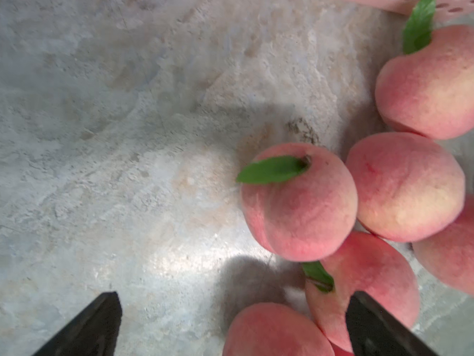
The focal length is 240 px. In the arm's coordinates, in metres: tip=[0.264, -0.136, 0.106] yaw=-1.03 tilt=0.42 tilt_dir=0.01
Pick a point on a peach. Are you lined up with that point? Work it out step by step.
Peach: at (440, 86)
Spot straight below the gripper: (204, 219)
Gap right in the image ≈ 0.146 m
Gap up in the image ≈ 0.091 m
Image right, in the arm's axes = (cos(yaw), sin(yaw)) = (cos(-1.03), sin(-1.03)) = (0.515, -0.857)
Image up, in the arm's axes = (-sin(yaw), cos(yaw)) = (0.857, 0.515)
Move = gap right * image right + gap up * image up = 0.146 * (0.515, -0.857) + 0.091 * (0.857, 0.515) = (0.153, -0.078) m
Goal = tip + move = (0.264, -0.136) + (0.153, -0.078) = (0.417, -0.214) m
Length of the move = sqrt(0.153^2 + (-0.078)^2) = 0.172 m
Lined up (within 0.02 m)? 0.172 >= 0.02, so no
